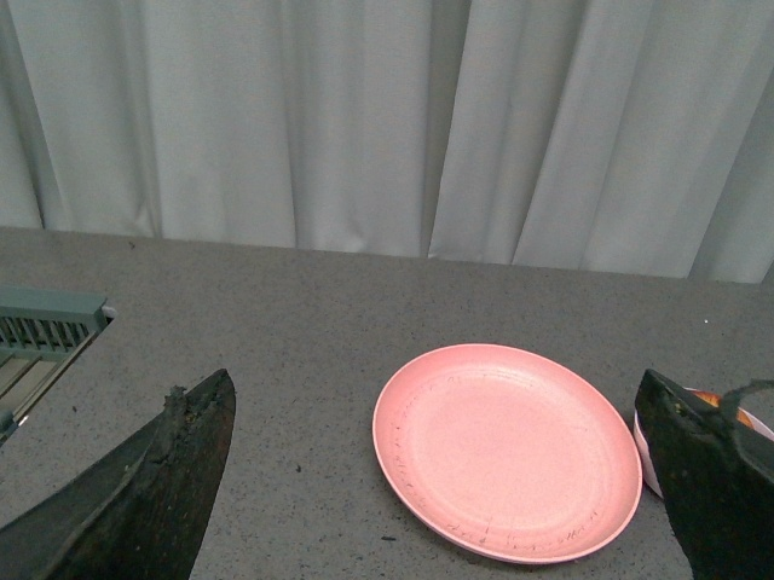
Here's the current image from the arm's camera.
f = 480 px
What is the separation between the fingertips and the plate at (506, 447)? Tell me briefly.
Answer:
Estimated at 14.1 inches.
